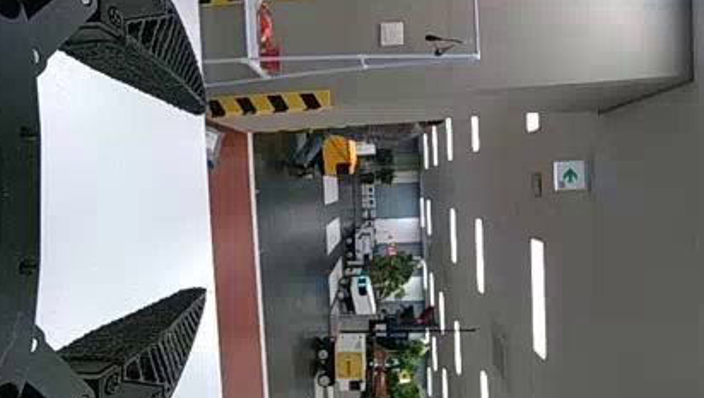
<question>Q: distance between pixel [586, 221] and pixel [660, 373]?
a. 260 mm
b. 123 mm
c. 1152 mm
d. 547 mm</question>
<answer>c.</answer>
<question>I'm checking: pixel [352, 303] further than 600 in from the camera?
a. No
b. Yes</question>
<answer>a.</answer>
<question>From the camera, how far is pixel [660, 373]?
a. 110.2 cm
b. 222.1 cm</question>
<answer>b.</answer>
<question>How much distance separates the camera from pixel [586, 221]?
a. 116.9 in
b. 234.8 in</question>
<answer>a.</answer>
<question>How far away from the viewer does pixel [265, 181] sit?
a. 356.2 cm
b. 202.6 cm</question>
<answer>a.</answer>
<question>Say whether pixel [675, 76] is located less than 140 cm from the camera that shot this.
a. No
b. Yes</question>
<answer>a.</answer>
